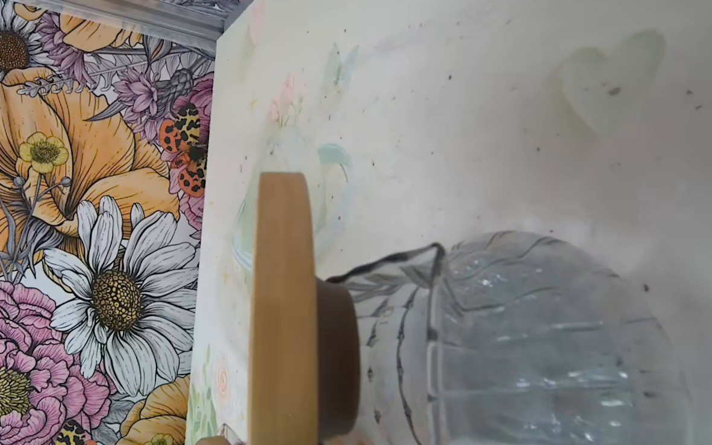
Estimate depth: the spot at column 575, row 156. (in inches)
Depth: 7.1 in.

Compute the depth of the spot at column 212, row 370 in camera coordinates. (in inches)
Looks like 22.0 in.

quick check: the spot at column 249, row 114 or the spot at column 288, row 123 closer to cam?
the spot at column 288, row 123

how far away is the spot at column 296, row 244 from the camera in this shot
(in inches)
Around 3.1 in.

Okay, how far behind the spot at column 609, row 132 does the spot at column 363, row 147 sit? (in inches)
4.8 in.

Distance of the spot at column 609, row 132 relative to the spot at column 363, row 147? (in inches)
About 6.0 in apart.

